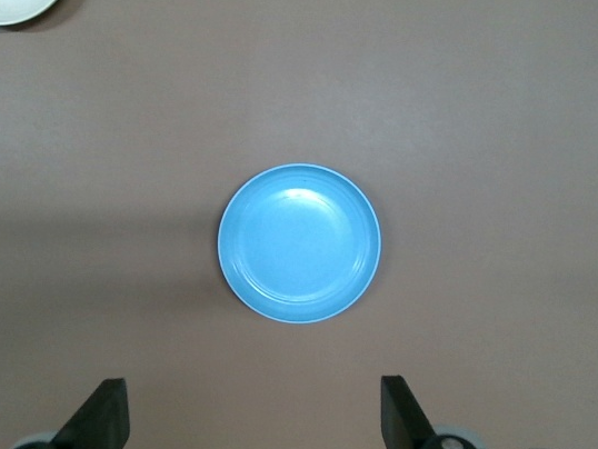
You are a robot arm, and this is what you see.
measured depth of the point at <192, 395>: 56.6 centimeters
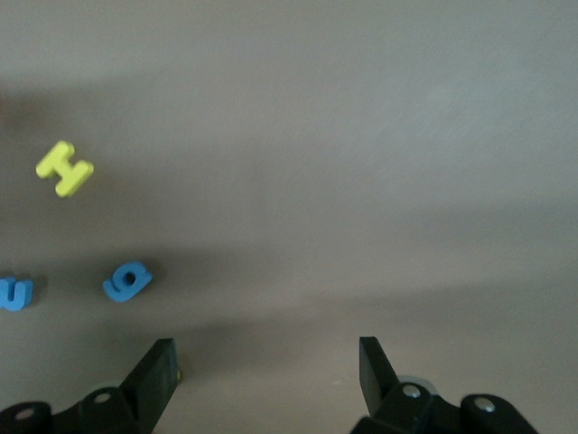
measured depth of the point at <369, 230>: 26.8 centimeters
